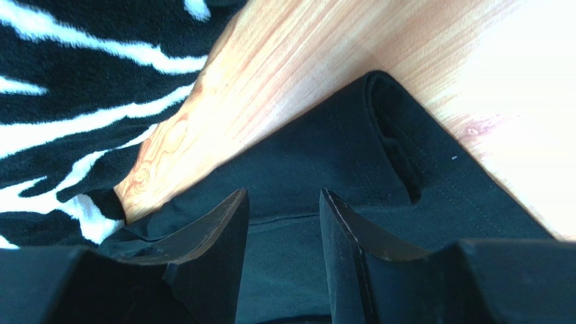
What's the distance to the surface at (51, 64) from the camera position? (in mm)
111mm
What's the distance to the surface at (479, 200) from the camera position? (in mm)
141mm
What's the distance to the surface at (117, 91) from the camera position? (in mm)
142mm
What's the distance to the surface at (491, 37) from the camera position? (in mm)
112mm
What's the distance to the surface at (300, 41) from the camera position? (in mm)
147mm
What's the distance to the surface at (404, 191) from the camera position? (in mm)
150mm
